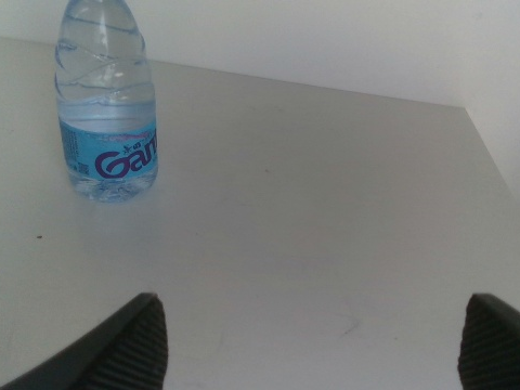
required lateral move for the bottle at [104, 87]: left
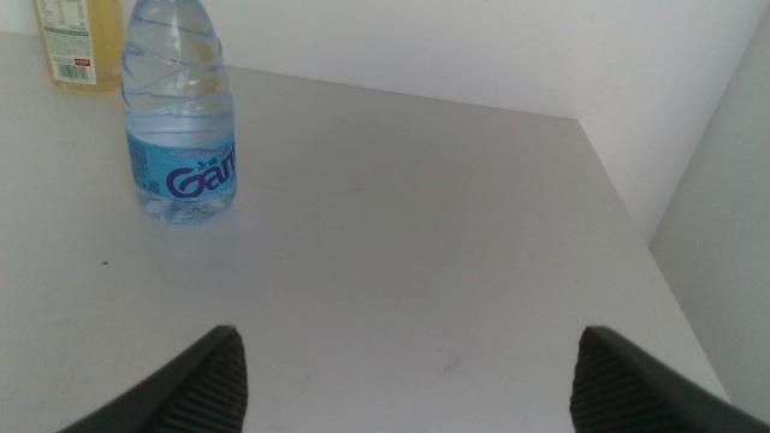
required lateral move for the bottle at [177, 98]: left
